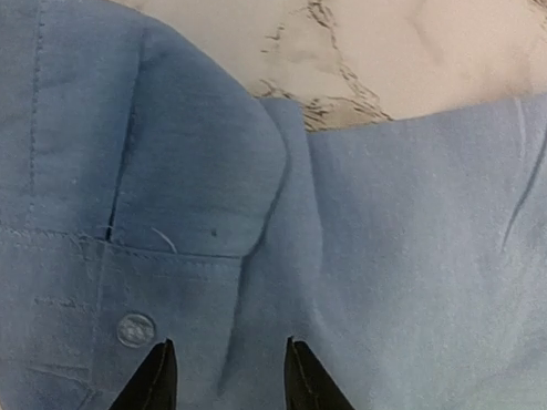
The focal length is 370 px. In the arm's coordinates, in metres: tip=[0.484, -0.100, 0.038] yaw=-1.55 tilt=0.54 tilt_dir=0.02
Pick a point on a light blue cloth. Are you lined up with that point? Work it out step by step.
Light blue cloth: pixel (105, 181)
Spot straight below the gripper: (230, 336)
Error right in the image ~ -0.035 m
Error up in the image ~ 0.050 m
Image right, in the arm's axes = (cos(yaw), sin(yaw)) = (cos(-1.55), sin(-1.55)) = (0.021, -1.000)
Image up, in the arm's axes = (-sin(yaw), cos(yaw)) = (1.000, 0.021)
Move = error right * image right + error up * image up = -0.035 * (0.021, -1.000) + 0.050 * (1.000, 0.021) = (0.049, 0.036) m
New position = tip + move = (0.484, -0.100) + (0.049, 0.036) = (0.533, -0.064) m
Length of the move = sqrt(0.049**2 + 0.036**2) = 0.061 m
Lined up (within 0.02 m)? 0.061 >= 0.02, so no
